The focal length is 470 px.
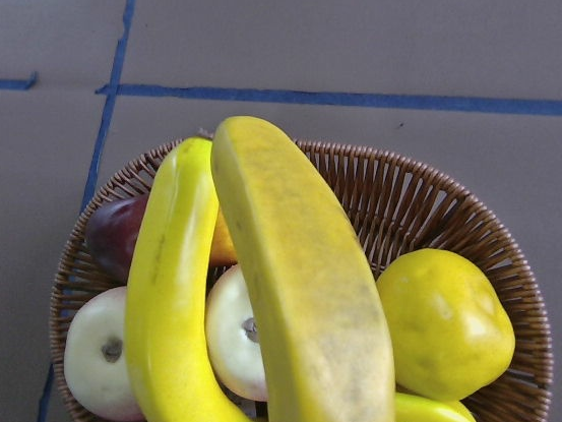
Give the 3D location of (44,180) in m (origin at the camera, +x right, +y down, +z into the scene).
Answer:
(-0.204, -0.026, 0.407)

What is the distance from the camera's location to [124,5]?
1.346ft

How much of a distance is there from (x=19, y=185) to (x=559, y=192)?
421 millimetres

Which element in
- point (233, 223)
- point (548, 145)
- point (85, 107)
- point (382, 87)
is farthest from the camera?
point (85, 107)

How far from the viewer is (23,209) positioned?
0.409 m

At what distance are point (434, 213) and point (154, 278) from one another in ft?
0.540

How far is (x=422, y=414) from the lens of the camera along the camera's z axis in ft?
0.762

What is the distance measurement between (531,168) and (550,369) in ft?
0.407

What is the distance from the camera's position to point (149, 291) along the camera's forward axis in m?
0.238

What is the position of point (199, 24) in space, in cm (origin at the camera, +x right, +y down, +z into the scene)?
(-6.7, -15.3, 38.4)

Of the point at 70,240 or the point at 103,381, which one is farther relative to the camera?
the point at 70,240

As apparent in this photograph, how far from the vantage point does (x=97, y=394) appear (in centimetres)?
27.1

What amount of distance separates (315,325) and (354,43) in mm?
273

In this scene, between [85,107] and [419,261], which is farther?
[85,107]

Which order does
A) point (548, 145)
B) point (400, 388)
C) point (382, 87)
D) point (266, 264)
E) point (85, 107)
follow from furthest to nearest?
point (85, 107) > point (382, 87) > point (548, 145) > point (400, 388) > point (266, 264)

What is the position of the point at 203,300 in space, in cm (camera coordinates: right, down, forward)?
(-4.0, 4.7, 24.7)

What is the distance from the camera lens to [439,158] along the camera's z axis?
12.32 inches

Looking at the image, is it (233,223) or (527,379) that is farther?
(527,379)

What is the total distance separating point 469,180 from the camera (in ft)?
1.001

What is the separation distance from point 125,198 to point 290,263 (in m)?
0.219

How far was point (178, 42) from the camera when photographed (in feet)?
1.272

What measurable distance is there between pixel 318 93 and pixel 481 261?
16.4 centimetres

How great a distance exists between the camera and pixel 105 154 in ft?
1.288
